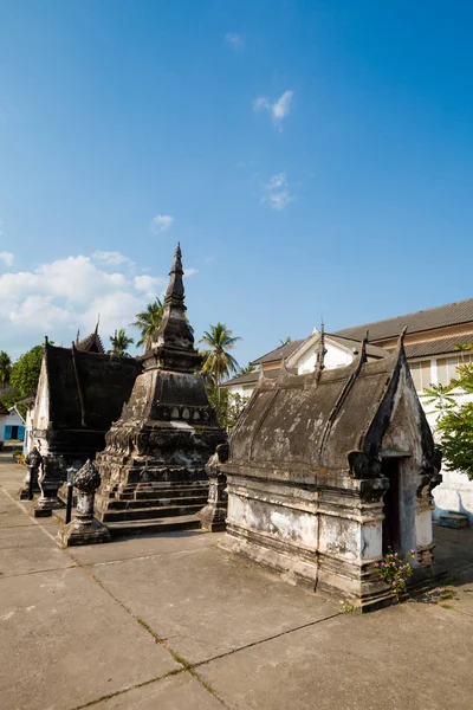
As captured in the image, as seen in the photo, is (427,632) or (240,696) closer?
(240,696)

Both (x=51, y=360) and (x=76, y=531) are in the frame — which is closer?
(x=76, y=531)

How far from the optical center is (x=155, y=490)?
932cm

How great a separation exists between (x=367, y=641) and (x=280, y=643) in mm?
833

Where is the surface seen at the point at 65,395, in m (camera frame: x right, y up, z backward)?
(-5.56, -1.33, -13.73)

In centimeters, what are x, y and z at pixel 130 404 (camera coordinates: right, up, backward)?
(-290, -134, -1155)

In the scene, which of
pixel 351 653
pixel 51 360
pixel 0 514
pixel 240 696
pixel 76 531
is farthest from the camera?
pixel 51 360

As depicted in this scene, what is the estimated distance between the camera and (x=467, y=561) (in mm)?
7316

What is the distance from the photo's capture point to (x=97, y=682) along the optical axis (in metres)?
3.28

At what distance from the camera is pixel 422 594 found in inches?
212

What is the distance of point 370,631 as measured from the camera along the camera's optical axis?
14.0 feet

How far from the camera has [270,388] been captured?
26.0ft

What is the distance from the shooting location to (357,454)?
5059mm

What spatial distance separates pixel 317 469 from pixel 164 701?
10.3ft

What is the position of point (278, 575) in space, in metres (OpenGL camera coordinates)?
(0.59, -3.08, -5.89)

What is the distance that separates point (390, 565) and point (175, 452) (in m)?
6.00

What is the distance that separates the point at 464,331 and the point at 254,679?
1740 centimetres

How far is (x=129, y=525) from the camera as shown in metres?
8.07

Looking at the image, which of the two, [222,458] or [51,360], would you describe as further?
[51,360]

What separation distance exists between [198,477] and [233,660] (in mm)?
6676

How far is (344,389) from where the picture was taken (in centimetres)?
621

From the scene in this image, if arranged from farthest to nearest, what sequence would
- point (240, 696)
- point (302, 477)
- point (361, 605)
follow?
point (302, 477) → point (361, 605) → point (240, 696)

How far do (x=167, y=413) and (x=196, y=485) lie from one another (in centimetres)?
190
